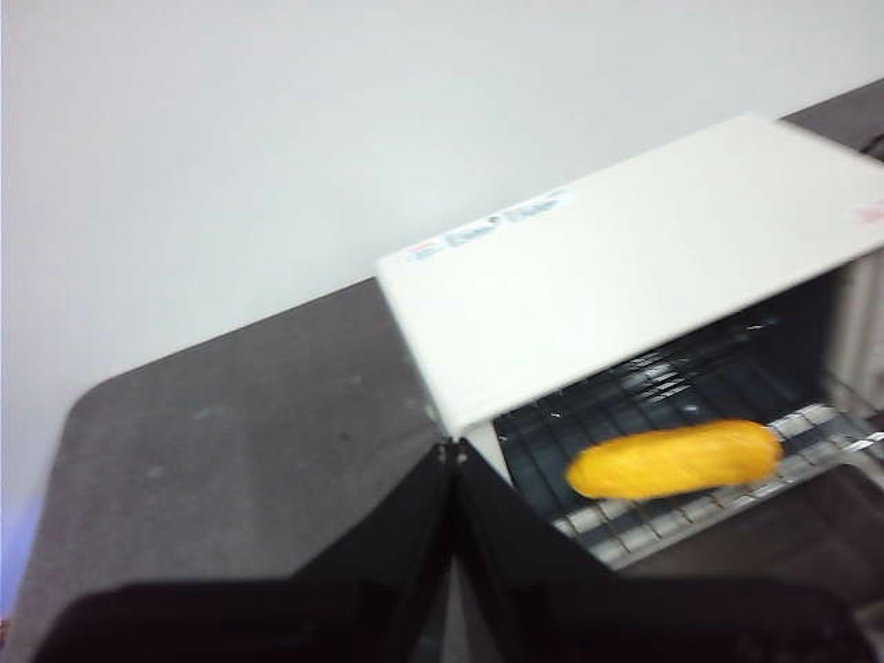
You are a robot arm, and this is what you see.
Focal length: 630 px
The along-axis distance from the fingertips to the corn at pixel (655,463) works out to 24.6 cm.
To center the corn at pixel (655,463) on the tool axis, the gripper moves 13.0 cm to the right and 15.1 cm down.
